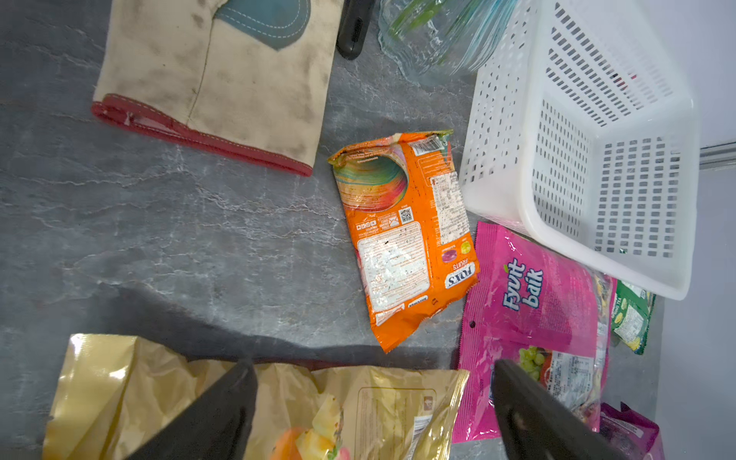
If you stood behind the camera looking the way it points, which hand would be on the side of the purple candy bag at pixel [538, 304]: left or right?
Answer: Right
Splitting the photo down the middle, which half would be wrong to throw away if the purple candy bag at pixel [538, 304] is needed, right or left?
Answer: Right
